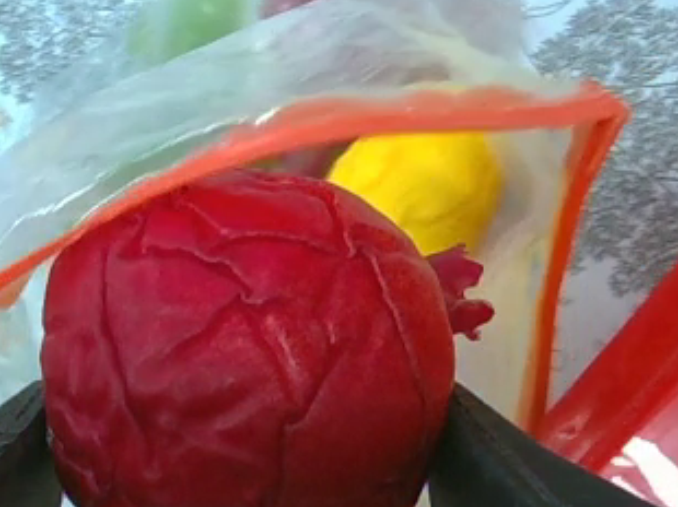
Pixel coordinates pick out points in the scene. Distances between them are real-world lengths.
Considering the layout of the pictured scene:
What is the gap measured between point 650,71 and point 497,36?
48mm

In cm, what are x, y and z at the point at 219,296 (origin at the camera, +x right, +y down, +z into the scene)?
(-1.5, 0.6, 11.0)

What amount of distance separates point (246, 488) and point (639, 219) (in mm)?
198

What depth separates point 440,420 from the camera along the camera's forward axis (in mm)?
126

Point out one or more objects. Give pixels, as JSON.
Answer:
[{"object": "zipper", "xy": [283, 127]}]

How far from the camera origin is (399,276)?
121 millimetres

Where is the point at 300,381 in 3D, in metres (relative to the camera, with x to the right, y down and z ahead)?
(-0.005, 0.016, 0.108)

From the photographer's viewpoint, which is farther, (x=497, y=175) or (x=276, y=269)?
(x=497, y=175)

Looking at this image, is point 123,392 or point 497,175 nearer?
point 123,392

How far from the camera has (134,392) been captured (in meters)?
0.108

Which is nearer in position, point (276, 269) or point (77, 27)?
point (276, 269)

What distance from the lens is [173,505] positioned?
0.359 ft

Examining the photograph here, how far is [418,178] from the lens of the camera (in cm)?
24.5

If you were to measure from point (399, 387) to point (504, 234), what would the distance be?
0.142m

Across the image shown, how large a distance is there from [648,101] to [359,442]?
195mm

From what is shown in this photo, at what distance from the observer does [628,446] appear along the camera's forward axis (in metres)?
0.274

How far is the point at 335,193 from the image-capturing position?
12.8cm

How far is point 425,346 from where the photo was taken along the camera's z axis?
12.0cm
